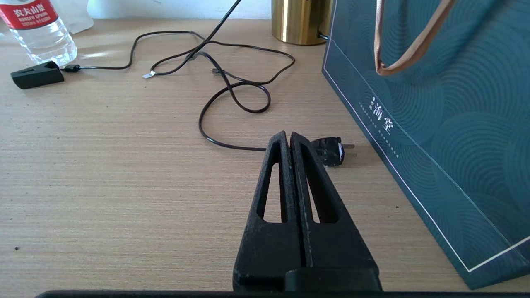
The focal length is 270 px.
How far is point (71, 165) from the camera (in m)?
0.295
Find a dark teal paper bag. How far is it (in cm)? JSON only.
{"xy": [435, 124], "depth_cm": 21.3}
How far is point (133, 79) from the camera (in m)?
0.409
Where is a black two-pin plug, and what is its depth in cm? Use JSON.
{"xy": [331, 151], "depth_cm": 28.4}
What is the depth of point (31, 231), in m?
0.241
